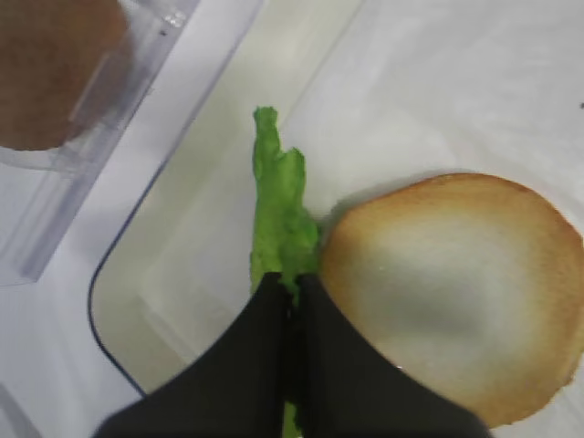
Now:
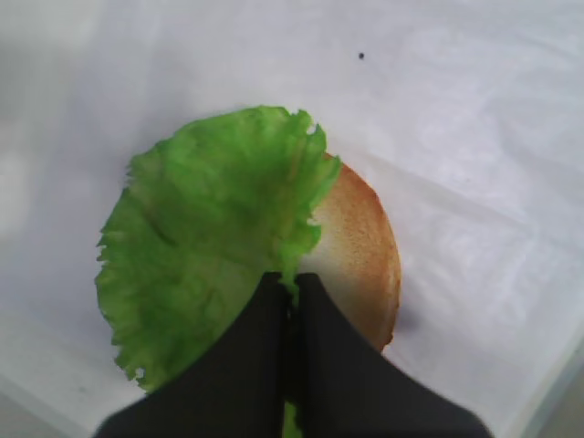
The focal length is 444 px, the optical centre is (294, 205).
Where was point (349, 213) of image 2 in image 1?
[550, 249]
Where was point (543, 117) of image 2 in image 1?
out of view
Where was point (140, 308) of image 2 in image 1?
hidden
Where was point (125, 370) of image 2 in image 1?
hidden
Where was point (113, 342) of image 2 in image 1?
hidden
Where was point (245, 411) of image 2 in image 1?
on the gripper
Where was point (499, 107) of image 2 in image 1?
out of view
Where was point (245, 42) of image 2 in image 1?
[456, 76]
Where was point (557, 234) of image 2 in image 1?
out of view
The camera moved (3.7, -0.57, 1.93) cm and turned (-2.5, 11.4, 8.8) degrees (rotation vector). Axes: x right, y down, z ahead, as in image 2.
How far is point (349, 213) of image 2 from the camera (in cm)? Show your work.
Match in image 1: (550, 249)
Lens distortion: small
With the camera's turn undone = (550, 249) rotated by (2.5, -11.4, -8.8) degrees = (445, 197)
Parallax in x = 445 - 349 = 96 px
Pixels from centre = 445 - 294 = 151 px
Depth = (focal length * move right - pixels from centre * move ahead) / parallax = (444 * 3.7 - 151 * 1.93) / 96 = (1642.8 - 291.43) / 96 = 1351.37 / 96 = 14.1 cm
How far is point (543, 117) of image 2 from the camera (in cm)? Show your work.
Match in image 1: out of view, so can't triangulate
Depth ~ 14.8 cm
